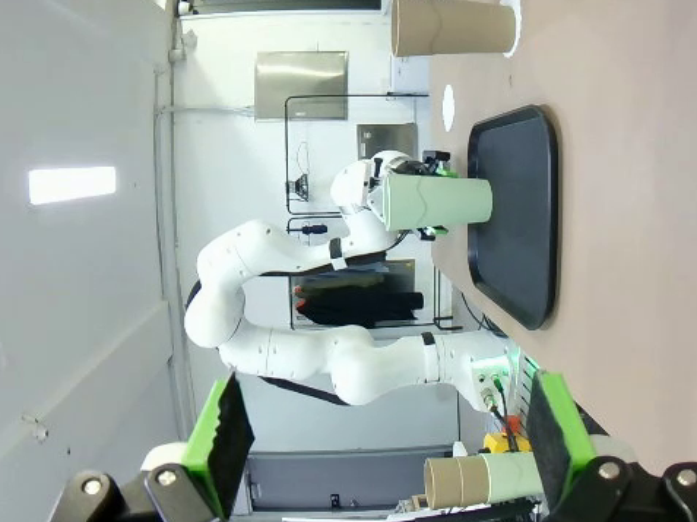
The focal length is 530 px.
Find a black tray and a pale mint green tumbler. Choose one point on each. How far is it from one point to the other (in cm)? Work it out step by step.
Black tray: pixel (512, 148), depth ~ 67.2 cm
Pale mint green tumbler: pixel (418, 202), depth ~ 76.4 cm
Gap in the image plane ~ 13.4 cm
Depth gap = 76.4 - 67.2 = 9.2 cm
Straight-line distance = sqrt(gap in the image plane**2 + depth gap**2) = sqrt(13.4**2 + 9.2**2) = 16.3 cm
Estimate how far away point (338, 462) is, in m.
4.73
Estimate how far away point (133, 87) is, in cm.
339.3
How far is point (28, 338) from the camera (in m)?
2.04
